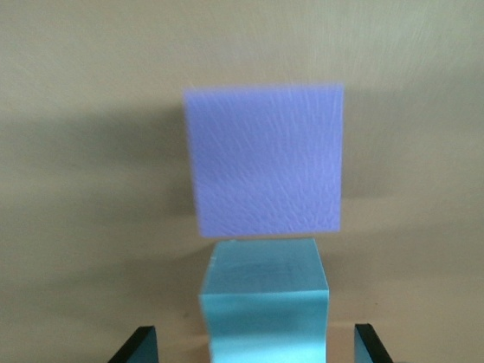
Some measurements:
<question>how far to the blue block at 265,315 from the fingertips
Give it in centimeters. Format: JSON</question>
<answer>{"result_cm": 1.5}</answer>
